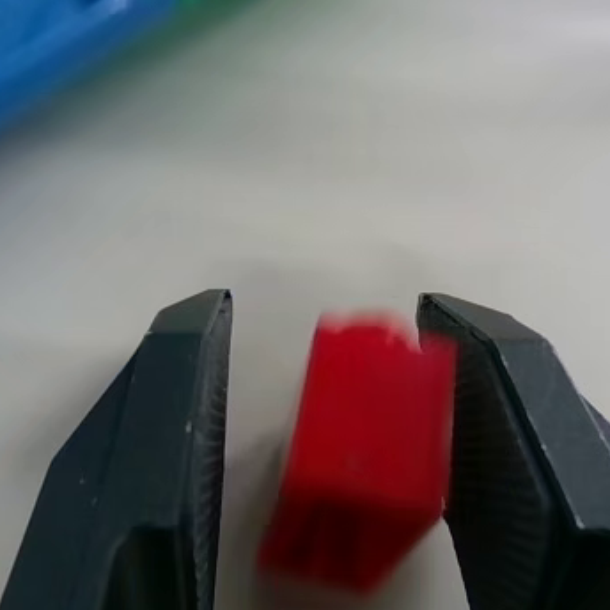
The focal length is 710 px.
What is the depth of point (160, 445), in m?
0.064
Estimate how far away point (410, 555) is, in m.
0.088
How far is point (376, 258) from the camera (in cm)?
12.3
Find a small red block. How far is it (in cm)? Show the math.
Location: (360, 445)
Opposite edges: (292, 435), (448, 474)
Apparent size = √((448 - 292)² + (474 - 435)²) = 161 px
Actual size ≈ 1.6 cm
Depth = focal length × actual size / apparent size = 710 × 1.6 / 161 = 7.1 cm
